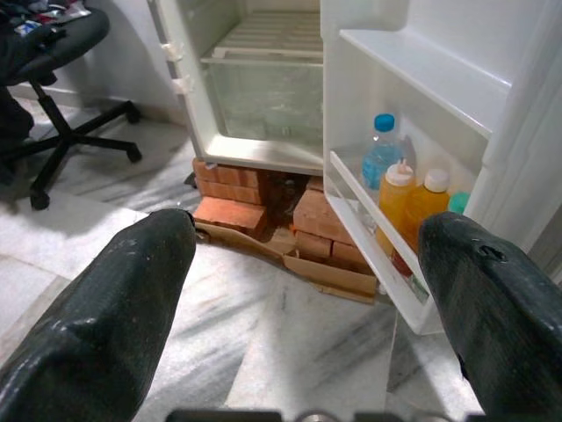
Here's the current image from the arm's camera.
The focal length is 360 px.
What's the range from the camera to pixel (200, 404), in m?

0.740

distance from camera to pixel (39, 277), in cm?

101.0

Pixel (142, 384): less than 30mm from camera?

No.

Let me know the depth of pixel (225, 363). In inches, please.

31.2

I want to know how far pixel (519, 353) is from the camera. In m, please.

0.061

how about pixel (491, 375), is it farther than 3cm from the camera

Yes.

